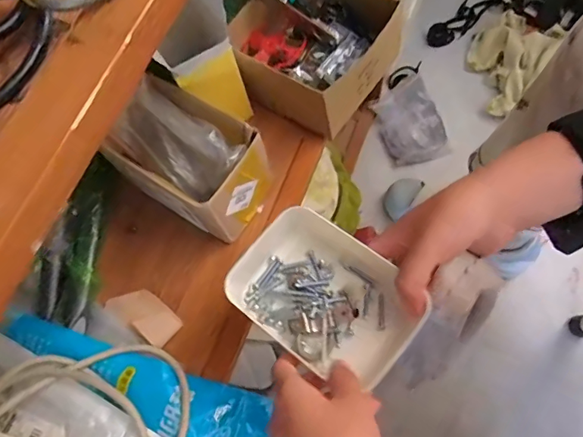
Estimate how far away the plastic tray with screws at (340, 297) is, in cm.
33.9
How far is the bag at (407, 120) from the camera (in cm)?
83.3
